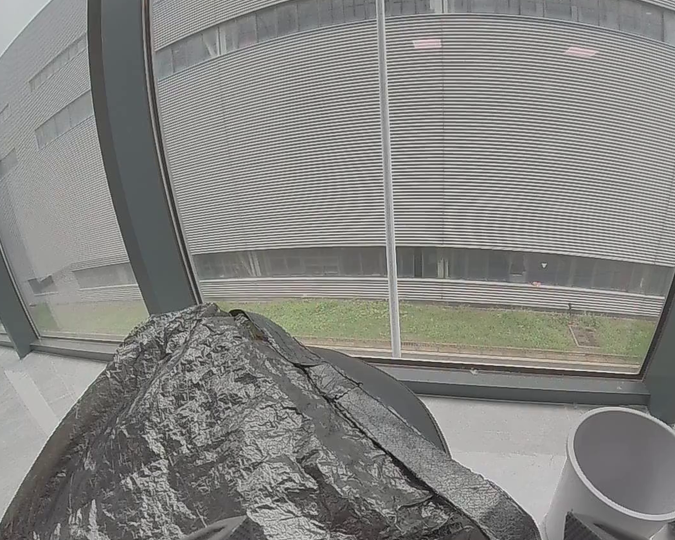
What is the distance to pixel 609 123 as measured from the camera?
1.833ft

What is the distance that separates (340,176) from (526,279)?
506mm

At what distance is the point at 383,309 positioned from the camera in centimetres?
87.2

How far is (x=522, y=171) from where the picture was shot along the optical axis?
661 millimetres

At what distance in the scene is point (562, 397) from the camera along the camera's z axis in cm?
70.0

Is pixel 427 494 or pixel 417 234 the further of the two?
pixel 417 234

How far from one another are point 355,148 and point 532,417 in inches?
31.10

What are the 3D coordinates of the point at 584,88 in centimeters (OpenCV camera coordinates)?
(48.2, -41.5, 55.7)

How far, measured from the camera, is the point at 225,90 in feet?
2.613

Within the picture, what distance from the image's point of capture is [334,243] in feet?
2.794

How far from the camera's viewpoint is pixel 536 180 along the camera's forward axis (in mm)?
655

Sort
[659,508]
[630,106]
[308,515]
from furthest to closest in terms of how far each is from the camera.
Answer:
[630,106] > [659,508] > [308,515]

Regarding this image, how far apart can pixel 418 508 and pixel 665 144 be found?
88.1 centimetres

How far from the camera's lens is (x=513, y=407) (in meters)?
0.739

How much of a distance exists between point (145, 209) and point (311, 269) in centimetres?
47.1

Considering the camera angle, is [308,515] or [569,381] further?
[569,381]

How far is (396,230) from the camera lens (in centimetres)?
79.3

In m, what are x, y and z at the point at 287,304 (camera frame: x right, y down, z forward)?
(-0.143, 0.094, 0.953)

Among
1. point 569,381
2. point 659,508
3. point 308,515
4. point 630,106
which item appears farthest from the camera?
point 569,381

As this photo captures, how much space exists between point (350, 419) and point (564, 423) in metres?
0.775

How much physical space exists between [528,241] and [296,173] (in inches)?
22.42

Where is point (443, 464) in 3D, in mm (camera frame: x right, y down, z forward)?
(58, 108, 158)
